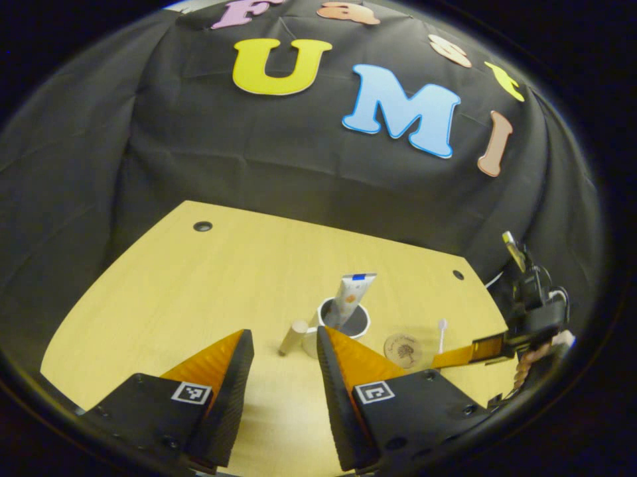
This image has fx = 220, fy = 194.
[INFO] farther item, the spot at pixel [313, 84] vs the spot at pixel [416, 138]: spot at pixel [416, 138]
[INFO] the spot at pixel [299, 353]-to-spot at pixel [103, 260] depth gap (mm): 289
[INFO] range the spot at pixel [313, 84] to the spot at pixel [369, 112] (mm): 224
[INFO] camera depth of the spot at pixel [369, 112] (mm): 611
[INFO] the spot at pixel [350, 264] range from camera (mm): 635
